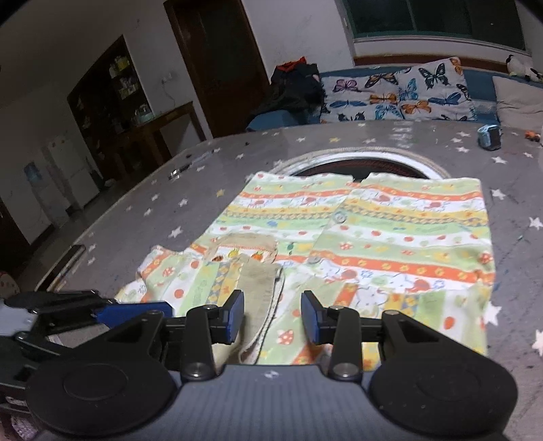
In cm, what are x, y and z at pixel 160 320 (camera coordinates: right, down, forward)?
(-4.0, 3.1, 8.2)

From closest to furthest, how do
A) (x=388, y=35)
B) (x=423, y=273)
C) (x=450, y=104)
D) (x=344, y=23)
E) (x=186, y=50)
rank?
(x=423, y=273) → (x=450, y=104) → (x=344, y=23) → (x=388, y=35) → (x=186, y=50)

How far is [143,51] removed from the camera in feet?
7.047

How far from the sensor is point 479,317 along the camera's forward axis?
119 mm

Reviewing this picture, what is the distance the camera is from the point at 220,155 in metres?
0.601

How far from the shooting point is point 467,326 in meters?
0.121

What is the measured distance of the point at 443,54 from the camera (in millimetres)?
1463

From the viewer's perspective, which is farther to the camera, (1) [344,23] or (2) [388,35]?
(2) [388,35]

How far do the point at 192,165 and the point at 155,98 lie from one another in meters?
2.777

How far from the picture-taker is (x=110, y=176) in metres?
3.836

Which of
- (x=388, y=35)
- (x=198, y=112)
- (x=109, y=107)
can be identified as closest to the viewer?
(x=388, y=35)

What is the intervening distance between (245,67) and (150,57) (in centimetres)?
126.6

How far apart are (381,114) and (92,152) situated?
4.723 meters

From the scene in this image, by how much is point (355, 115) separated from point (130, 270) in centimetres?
170.8

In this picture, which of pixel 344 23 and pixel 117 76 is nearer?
pixel 344 23

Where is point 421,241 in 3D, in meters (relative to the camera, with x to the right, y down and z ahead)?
(0.143, 0.006, 0.210)

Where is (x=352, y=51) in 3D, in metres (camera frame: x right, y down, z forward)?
(0.717, -1.608, 1.702)

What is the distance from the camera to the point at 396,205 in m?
0.265

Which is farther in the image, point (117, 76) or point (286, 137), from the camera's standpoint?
point (117, 76)

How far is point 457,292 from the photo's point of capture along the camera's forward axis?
0.138 m

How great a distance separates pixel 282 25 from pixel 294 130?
1.821 meters

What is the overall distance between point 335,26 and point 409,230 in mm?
2121

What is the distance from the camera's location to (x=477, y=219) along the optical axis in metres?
0.194
